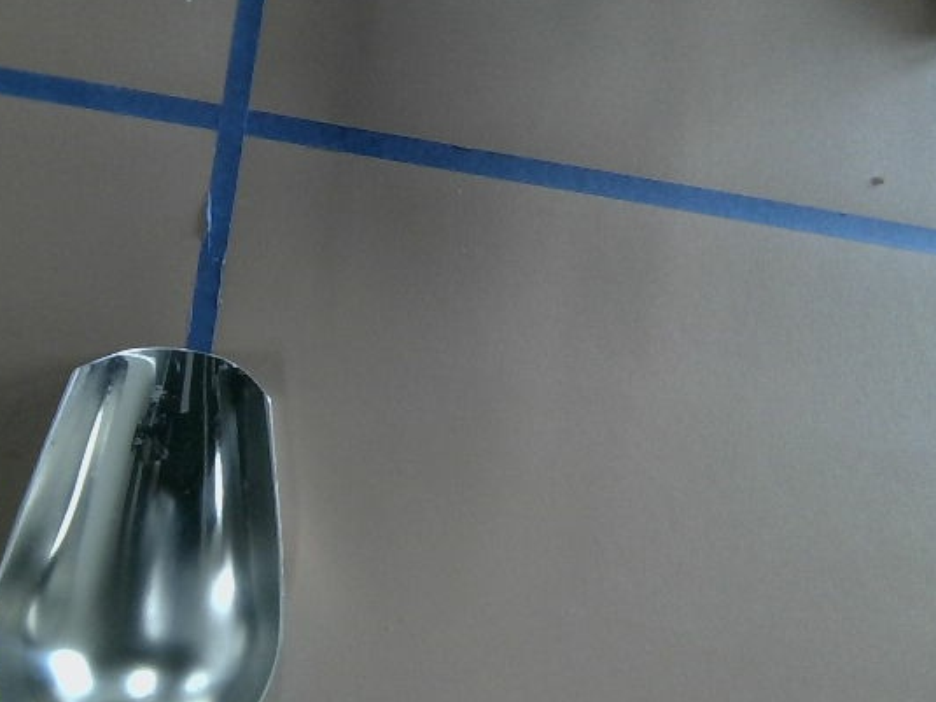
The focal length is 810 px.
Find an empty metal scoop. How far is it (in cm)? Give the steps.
Location: (140, 571)
Endpoints: (11, 536), (280, 625)
Size in the image = √((280 − 11)² + (625 − 536)²) = 283 px
True size ≈ 9.7 cm
Depth = focal length × true size ÷ size in the image = 810 × 9.7 ÷ 283 = 27.8 cm
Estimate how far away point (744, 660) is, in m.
0.330
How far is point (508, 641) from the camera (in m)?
0.322
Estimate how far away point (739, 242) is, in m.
0.325
